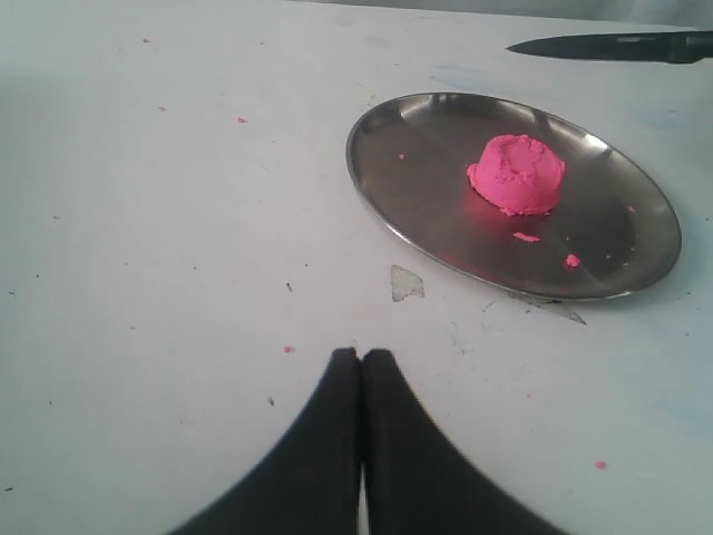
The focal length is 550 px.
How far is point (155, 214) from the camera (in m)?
0.35
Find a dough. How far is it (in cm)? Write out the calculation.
Position in the image: (515, 172)
Opposite edges: (484, 148), (556, 203)
Apparent size = √((556 − 484)² + (203 − 148)²) = 91 px
Real size ≈ 7.0 cm
Depth = focal length × real size ÷ apparent size = 550 × 7.0 ÷ 91 = 42.3 cm
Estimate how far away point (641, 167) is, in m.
0.50
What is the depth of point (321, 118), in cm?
47.8
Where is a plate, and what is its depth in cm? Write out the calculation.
Position in the image: (389, 184)
Opposite edges: (351, 133), (677, 258)
Apparent size = √((677 − 351)² + (258 − 133)²) = 349 px
Real size ≈ 25.5 cm
Depth = focal length × real size ÷ apparent size = 550 × 25.5 ÷ 349 = 40.2 cm
